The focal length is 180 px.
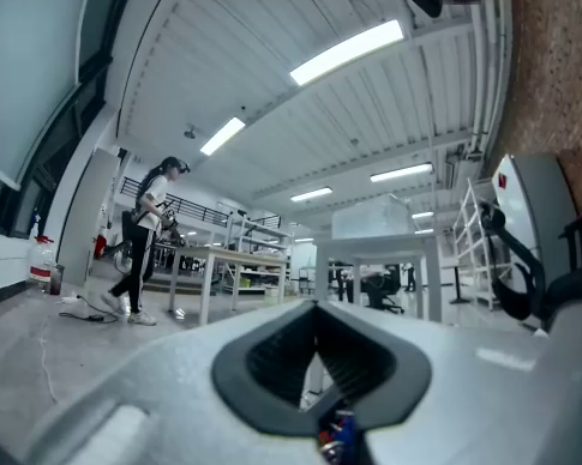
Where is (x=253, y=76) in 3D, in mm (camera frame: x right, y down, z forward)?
(-489, -1856, 1710)

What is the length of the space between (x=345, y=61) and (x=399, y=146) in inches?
78.26

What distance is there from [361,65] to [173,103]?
2.605 m

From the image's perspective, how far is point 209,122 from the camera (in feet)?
8.143

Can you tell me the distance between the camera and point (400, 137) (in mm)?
2410

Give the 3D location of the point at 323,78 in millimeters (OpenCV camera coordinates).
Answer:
(327, -1689, 1562)

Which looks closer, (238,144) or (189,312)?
(189,312)

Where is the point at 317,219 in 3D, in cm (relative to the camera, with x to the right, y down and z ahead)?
(73.1, -34.6, 497.1)

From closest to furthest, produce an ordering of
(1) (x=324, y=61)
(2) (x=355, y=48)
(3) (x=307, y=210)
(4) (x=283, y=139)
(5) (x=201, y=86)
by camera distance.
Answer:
1. (2) (x=355, y=48)
2. (1) (x=324, y=61)
3. (5) (x=201, y=86)
4. (4) (x=283, y=139)
5. (3) (x=307, y=210)

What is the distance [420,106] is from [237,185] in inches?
163.64

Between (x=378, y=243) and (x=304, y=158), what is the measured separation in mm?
2949

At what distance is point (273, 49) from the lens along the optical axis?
1.380m

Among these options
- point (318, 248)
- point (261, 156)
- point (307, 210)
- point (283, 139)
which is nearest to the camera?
point (318, 248)

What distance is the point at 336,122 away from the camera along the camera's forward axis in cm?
234.4

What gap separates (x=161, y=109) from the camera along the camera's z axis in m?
2.152

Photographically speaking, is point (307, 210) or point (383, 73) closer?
point (383, 73)

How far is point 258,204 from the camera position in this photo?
5.039m

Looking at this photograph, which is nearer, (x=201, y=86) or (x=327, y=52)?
(x=327, y=52)

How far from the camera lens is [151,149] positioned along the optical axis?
306.9 cm

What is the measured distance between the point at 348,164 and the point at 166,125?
339.5cm

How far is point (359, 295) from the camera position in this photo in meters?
1.339

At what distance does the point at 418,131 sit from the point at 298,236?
144.30 inches

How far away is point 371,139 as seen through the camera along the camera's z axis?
8.452 ft
